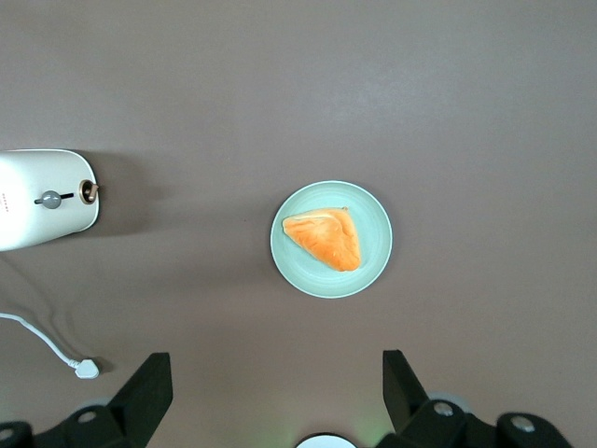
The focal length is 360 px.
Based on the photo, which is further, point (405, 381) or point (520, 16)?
point (520, 16)

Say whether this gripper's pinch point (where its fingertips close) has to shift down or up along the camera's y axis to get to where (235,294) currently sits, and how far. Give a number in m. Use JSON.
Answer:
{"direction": "down", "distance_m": 0.071}

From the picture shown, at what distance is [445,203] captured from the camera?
0.599m

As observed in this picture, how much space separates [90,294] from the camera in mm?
649

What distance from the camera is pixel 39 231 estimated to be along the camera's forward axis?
482 millimetres

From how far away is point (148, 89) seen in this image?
572 mm

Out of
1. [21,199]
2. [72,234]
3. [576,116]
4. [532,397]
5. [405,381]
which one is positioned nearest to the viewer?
[405,381]

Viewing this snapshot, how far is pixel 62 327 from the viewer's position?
0.664 m

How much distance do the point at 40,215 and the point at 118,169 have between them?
0.503 ft

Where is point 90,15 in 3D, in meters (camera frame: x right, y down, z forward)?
(-0.329, -0.324, 0.551)

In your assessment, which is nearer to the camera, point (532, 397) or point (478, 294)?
point (478, 294)

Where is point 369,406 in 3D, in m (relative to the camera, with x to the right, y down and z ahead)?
(0.129, 0.348, 0.685)

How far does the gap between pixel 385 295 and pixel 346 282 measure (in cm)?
7.8

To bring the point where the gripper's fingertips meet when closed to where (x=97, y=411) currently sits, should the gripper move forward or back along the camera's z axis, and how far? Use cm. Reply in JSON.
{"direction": "back", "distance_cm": 5.8}

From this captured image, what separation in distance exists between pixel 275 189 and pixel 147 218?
227mm

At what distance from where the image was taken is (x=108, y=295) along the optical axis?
0.649 metres

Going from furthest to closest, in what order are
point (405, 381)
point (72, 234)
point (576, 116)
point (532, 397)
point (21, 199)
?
point (532, 397) → point (72, 234) → point (576, 116) → point (21, 199) → point (405, 381)

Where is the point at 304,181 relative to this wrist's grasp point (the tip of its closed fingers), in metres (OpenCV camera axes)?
(0.013, -0.125, 0.442)

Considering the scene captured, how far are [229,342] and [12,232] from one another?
37.6 centimetres

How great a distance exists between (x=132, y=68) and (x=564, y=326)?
0.862 m

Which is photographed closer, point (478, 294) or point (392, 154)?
point (392, 154)

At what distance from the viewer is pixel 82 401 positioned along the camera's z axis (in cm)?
69.6

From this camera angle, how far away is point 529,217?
0.602m

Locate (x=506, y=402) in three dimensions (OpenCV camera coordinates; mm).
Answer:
(389, 339, 677)

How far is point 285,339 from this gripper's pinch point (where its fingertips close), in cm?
52.8

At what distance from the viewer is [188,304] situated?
648 millimetres

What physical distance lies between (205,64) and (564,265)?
0.690 meters
